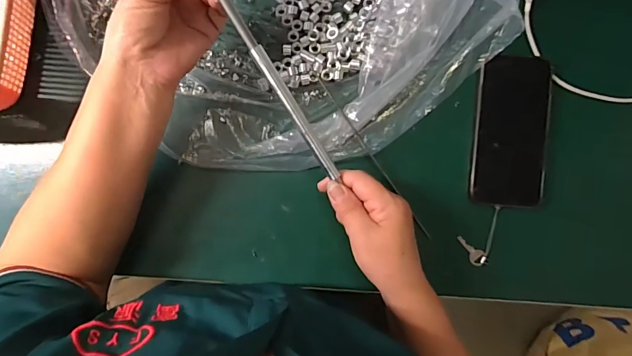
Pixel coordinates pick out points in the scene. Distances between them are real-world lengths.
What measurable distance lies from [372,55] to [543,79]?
0.19 metres

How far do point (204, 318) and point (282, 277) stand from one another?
0.15 metres

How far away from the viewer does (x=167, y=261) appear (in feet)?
1.33

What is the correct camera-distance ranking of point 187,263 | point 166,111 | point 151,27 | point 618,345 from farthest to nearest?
point 618,345 > point 187,263 > point 166,111 > point 151,27

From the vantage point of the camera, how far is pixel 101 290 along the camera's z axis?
1.168ft

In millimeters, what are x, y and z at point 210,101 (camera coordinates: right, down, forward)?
(-112, -80, 406)

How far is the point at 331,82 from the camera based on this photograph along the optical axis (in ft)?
1.37

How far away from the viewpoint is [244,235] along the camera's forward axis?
419 millimetres

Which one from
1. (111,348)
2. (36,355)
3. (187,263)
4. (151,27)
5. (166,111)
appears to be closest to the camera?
(36,355)

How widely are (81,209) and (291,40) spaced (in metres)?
0.26

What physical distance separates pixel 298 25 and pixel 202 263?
10.76 inches

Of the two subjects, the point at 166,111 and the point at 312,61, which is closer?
the point at 166,111

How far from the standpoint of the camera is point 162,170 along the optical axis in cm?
41.5

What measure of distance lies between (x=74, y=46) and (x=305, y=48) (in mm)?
235

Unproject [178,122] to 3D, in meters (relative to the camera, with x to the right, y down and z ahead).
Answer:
(-0.145, -0.059, 0.401)

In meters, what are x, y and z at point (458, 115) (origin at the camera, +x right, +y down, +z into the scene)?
(0.158, -0.070, 0.447)

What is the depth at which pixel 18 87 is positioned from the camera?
14.69 inches

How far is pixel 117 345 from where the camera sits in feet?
0.78

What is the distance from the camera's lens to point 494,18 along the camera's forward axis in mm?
395

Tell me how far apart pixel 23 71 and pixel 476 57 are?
453 mm

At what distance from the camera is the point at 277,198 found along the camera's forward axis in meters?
0.42

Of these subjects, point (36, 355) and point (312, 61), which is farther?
point (312, 61)

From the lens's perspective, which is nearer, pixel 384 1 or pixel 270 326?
pixel 270 326
